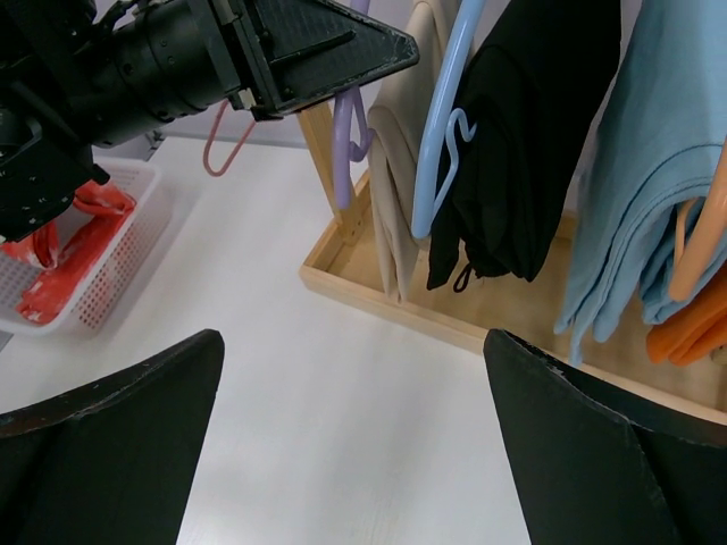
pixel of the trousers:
x=398, y=193
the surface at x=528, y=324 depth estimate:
600 mm
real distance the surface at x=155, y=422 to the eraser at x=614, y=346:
eraser not visible
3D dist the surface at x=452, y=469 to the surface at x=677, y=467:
513 mm
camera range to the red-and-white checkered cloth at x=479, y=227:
no red-and-white checkered cloth in view
